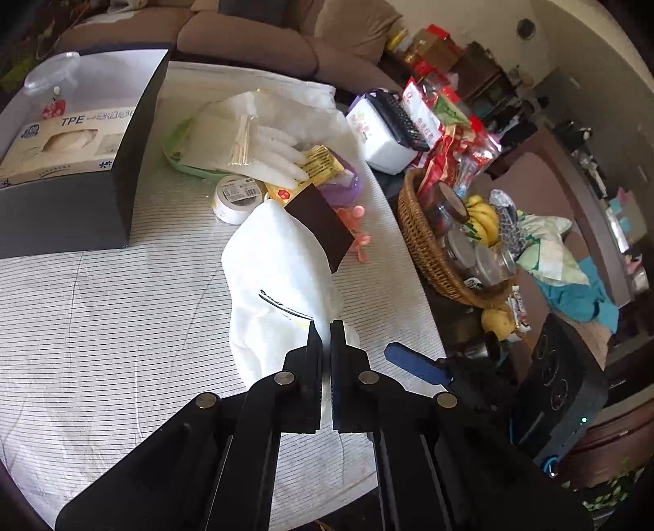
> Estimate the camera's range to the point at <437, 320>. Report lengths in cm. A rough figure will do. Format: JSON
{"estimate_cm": 44}
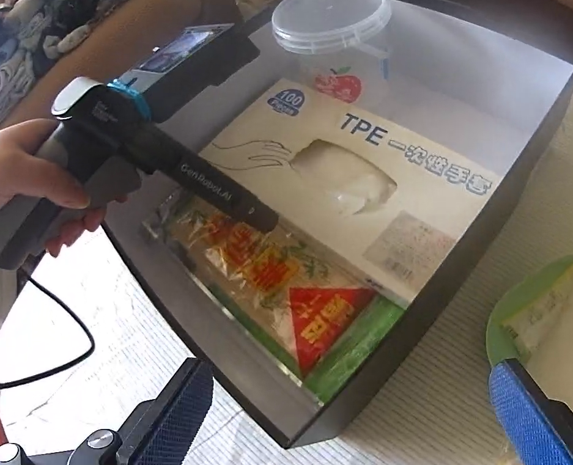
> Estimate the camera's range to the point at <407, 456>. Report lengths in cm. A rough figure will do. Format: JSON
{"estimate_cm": 22}
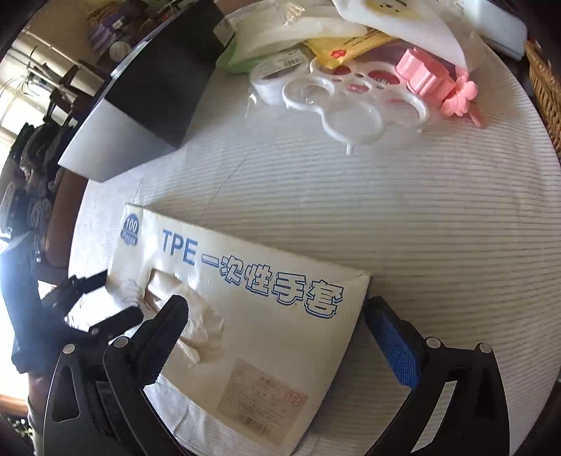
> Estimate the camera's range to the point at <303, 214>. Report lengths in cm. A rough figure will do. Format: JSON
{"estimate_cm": 13}
